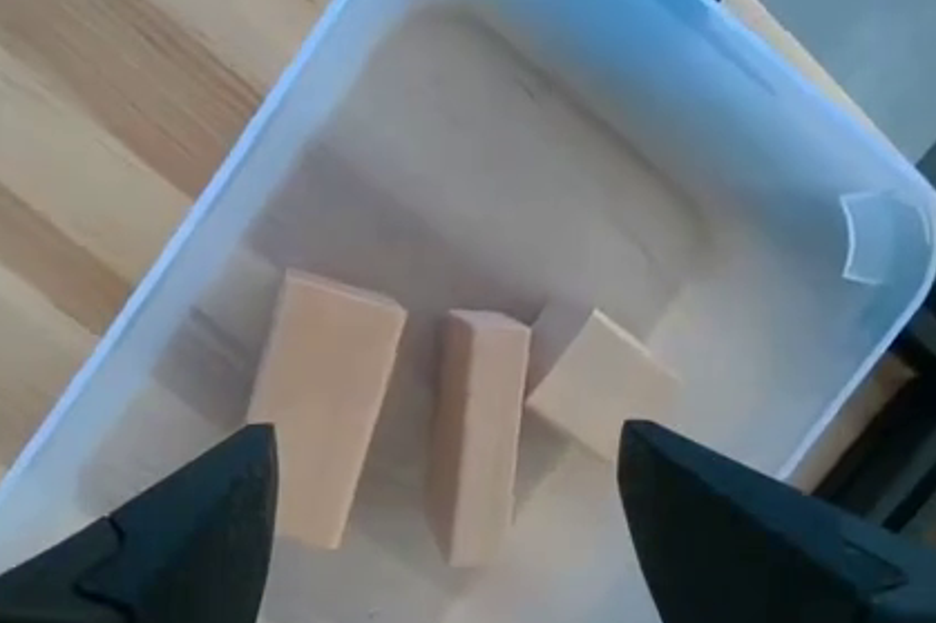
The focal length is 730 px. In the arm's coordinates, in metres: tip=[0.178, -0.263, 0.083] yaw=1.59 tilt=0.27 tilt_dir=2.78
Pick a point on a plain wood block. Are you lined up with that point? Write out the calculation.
Plain wood block: pixel (599, 382)
Spot straight below the gripper: (402, 374)
Offset right in the picture ≈ 0.048 m
Offset up in the picture ≈ -0.003 m
Picture right, in the arm's axes = (cos(yaw), sin(yaw)) = (cos(1.59), sin(1.59)) = (-0.019, 1.000)
Picture up, in the arm's axes = (-sin(yaw), cos(yaw)) = (-1.000, -0.019)
Move = offset right * picture right + offset up * picture up = 0.048 * (-0.019, 1.000) + (-0.003) * (-1.000, -0.019) = (0.002, 0.048) m
Target = tip + move = (0.178, -0.263) + (0.002, 0.048) = (0.180, -0.215) m
Distance to move = sqrt(0.002^2 + 0.048^2) = 0.048 m
Lined up (within 0.02 m)? 0.048 >= 0.02, so no
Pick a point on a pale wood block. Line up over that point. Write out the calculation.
Pale wood block: pixel (331, 349)
Spot straight below the gripper: (402, 374)
Offset right in the picture ≈ -0.017 m
Offset up in the picture ≈ 0.006 m
Picture right, in the arm's axes = (cos(yaw), sin(yaw)) = (cos(1.59), sin(1.59)) = (-0.019, 1.000)
Picture up, in the arm's axes = (-sin(yaw), cos(yaw)) = (-1.000, -0.019)
Move = offset right * picture right + offset up * picture up = -0.017 * (-0.019, 1.000) + 0.006 * (-1.000, -0.019) = (-0.006, -0.017) m
Target = tip + move = (0.178, -0.263) + (-0.006, -0.017) = (0.172, -0.280) m
Distance to move = sqrt((-0.006)^2 + (-0.017)^2) = 0.018 m
Lined up before the move (within 0.02 m)? 0.018 < 0.02, so yes
